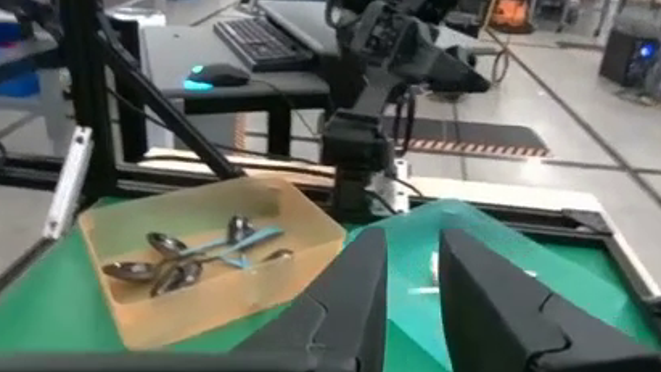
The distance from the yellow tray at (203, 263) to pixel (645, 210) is 261cm.
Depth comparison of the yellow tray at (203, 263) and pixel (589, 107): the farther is pixel (589, 107).
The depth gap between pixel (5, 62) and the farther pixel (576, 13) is 427cm.
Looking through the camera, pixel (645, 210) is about 256cm away.
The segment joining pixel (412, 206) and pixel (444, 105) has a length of 306cm.
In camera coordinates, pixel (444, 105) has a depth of 370cm.
